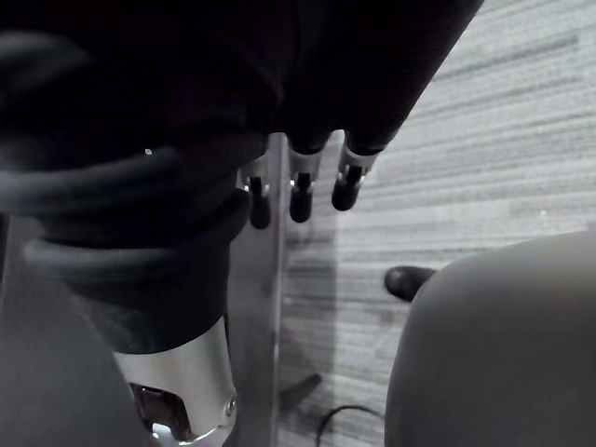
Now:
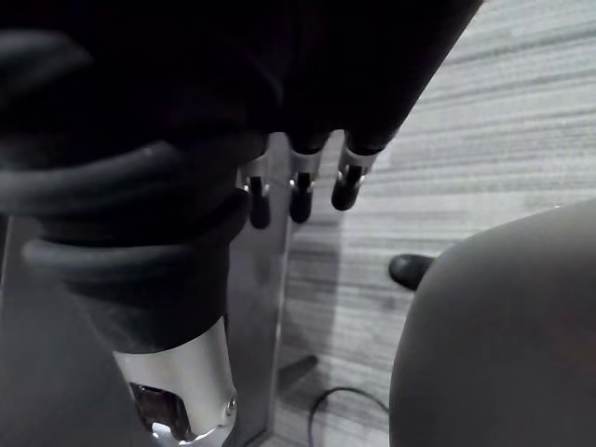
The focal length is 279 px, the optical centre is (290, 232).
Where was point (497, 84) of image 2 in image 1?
[474, 98]
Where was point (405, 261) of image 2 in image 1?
[399, 273]
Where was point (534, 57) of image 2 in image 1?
[506, 70]
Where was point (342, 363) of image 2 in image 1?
[346, 381]
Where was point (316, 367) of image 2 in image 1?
[319, 386]
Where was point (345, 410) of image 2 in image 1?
[352, 429]
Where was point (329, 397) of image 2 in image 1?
[335, 416]
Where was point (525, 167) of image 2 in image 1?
[508, 175]
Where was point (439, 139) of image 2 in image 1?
[422, 153]
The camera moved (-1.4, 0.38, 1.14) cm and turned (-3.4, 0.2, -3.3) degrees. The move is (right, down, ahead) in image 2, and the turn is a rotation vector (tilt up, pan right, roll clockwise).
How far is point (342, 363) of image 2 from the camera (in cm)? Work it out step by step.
Same point in image 1: (346, 381)
Lens distortion: small
With the camera's turn undone = (346, 381) rotated by (3.4, -0.2, 3.3) degrees = (335, 363)
Disparity in x = 335 - 342 = -7 px, too small to triangulate
Estimated depth ≈ 60.4 cm
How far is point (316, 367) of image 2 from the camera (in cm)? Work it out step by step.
Same point in image 1: (319, 386)
Lens distortion: small
With the camera's turn undone = (319, 386) rotated by (3.4, -0.2, 3.3) degrees = (309, 366)
Disparity in x = 309 - 316 = -7 px, too small to triangulate
Estimated depth ≈ 62.8 cm
